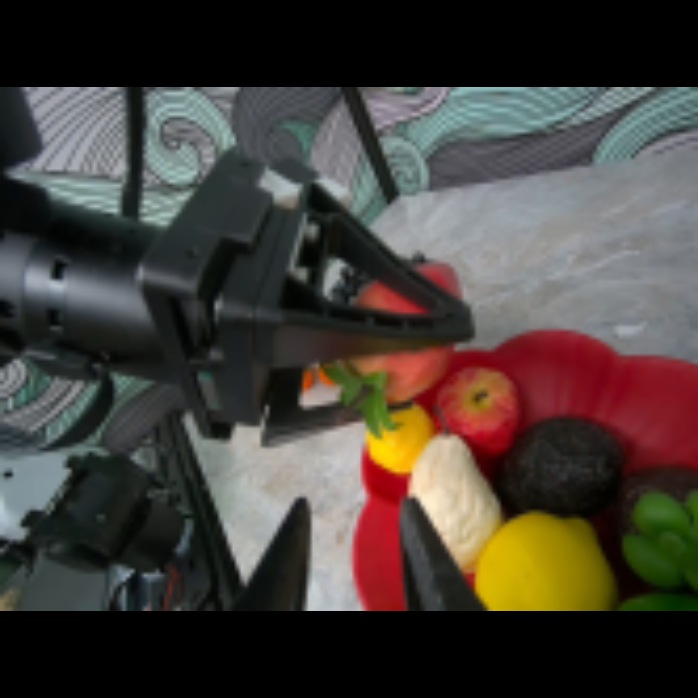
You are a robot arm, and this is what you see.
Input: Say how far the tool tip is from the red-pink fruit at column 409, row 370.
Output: 2.1 in
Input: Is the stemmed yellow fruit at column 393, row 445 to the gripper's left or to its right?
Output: Right
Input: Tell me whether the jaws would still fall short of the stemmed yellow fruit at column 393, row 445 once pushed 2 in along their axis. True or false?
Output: True
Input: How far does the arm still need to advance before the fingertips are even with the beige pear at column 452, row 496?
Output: 2.6 in
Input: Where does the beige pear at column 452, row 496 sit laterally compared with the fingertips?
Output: Right 2.6 in
